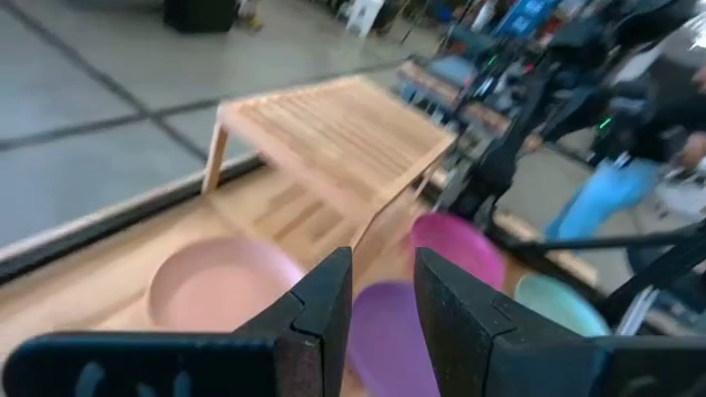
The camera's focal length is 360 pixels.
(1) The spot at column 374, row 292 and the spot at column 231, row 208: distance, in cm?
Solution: 25.9 centimetres
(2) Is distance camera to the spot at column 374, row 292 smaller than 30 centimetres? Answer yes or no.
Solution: No
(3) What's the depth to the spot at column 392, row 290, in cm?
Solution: 54.9 centimetres
